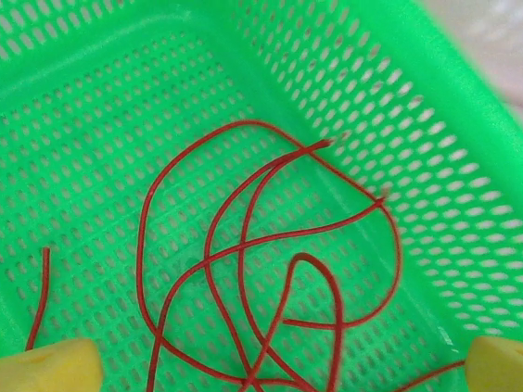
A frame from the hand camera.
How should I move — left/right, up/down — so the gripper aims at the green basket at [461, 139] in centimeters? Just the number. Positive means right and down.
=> (+7.3, -3.9)
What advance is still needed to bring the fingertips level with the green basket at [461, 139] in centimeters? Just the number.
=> 7.8
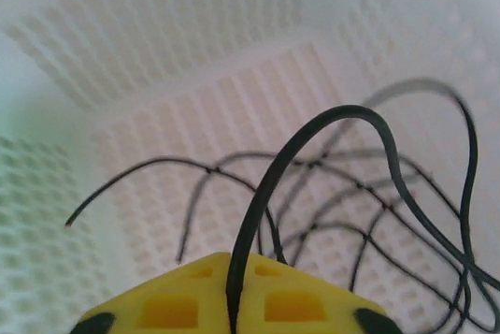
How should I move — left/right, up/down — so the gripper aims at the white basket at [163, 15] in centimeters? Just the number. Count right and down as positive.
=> (-4.0, -4.4)
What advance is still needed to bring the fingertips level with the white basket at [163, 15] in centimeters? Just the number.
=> 14.7
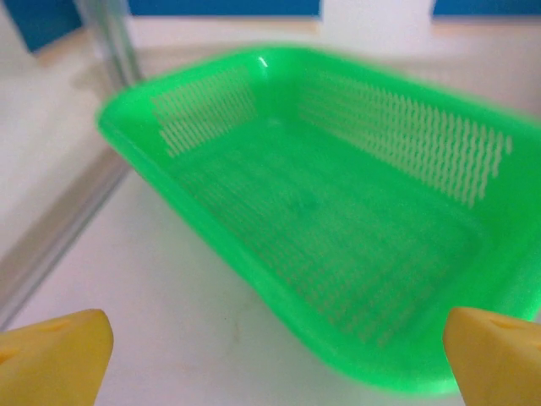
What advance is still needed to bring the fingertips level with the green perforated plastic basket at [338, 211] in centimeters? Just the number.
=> 22.3
